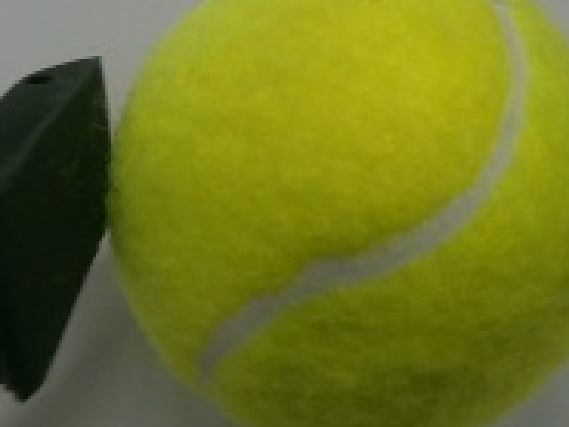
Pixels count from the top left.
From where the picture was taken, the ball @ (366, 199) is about 5.7 cm away.
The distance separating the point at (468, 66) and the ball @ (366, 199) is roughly 1.6 cm.
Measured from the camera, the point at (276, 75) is 6.0 cm away.
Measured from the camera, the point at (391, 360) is 6.4 cm away.
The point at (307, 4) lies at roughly 6.1 cm from the camera.
